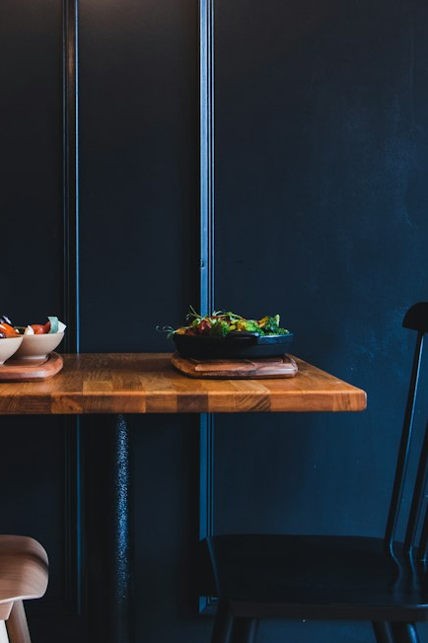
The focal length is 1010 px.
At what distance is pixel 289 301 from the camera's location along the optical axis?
92.8 inches

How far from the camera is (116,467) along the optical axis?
1857mm

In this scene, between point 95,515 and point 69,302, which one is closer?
point 95,515

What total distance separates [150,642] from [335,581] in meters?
0.68

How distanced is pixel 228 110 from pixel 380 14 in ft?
1.35

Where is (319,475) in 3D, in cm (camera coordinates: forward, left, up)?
(238, -24, -35)

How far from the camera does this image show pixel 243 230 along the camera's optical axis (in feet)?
7.66

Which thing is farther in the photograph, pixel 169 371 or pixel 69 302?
pixel 69 302

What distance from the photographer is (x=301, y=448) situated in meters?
2.38

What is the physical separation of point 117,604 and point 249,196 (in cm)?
97

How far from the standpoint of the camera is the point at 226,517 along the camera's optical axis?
2365 millimetres

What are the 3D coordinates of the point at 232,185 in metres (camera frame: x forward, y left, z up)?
(2.33, -0.04, 0.31)

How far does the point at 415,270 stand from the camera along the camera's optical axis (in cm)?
238

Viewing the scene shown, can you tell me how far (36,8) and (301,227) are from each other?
786mm

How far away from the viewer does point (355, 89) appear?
2348mm

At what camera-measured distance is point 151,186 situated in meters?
2.30

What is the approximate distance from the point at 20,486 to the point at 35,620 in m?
0.31

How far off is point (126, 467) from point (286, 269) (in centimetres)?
70

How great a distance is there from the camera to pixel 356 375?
2.38 metres

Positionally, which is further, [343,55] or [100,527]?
[343,55]

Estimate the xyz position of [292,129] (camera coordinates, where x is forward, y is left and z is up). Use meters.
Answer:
(2.34, -0.18, 0.44)
